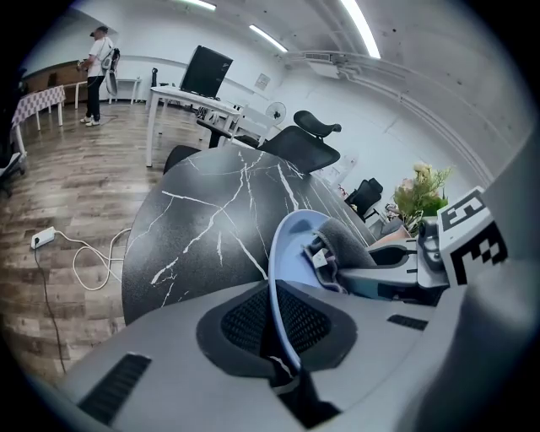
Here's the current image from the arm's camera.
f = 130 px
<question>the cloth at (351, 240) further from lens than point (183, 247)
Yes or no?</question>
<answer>yes</answer>
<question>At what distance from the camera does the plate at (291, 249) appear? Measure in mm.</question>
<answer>approximately 156 mm</answer>
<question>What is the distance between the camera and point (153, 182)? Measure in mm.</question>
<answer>approximately 961 mm</answer>
